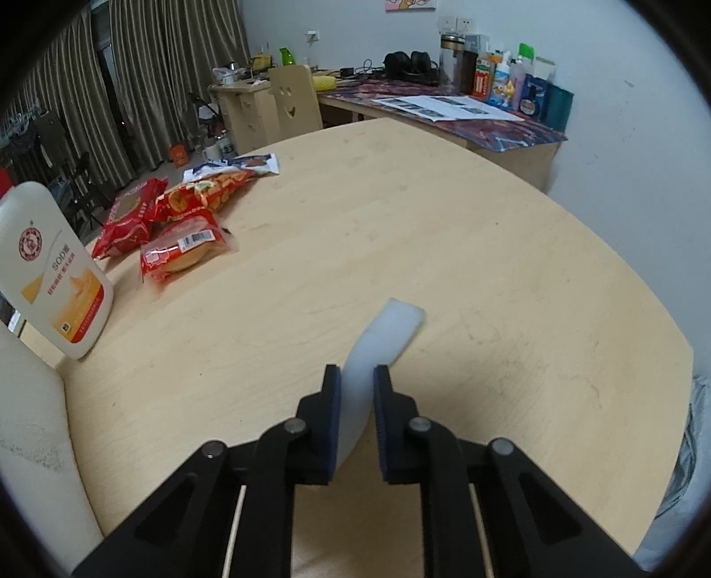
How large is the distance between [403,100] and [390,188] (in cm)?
44.8

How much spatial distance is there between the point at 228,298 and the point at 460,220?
0.191 m

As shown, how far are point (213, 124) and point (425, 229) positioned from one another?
2.813m

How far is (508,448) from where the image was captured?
0.206ft

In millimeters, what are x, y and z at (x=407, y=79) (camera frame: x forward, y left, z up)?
(722, -187, 802)

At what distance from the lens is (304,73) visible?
50.0cm

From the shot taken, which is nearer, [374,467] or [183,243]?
[374,467]

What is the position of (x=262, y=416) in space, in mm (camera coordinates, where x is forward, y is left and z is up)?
(122, 46, -57)

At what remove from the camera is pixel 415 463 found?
0.211ft

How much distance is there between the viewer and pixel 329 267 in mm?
180

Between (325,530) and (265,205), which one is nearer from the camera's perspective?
(325,530)

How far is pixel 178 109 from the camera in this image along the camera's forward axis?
1943 millimetres

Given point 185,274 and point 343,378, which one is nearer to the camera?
point 343,378

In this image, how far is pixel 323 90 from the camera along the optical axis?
0.608 metres

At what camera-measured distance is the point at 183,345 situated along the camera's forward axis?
0.146 meters

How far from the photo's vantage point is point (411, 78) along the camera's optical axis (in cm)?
70.7

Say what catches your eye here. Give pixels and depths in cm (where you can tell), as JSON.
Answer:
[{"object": "white foam strip", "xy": [377, 342], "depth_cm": 14.2}, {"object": "white bottle", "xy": [53, 271]}]

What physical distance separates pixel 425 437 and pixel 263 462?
0.149ft
